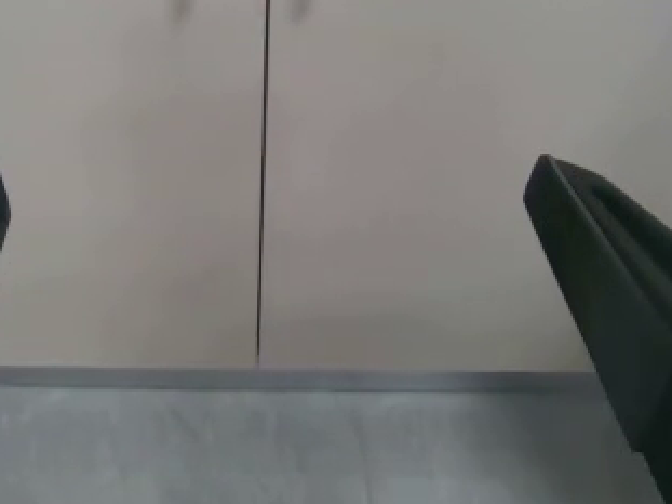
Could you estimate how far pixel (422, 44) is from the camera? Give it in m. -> Roughly 0.513m.
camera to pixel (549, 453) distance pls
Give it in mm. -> Maybe 887mm.
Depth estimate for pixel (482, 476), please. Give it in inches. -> It's roughly 33.7in from the lens.
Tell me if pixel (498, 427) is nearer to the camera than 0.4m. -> no
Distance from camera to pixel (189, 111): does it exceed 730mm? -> no
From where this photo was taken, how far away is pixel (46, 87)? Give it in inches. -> Maybe 19.5in.
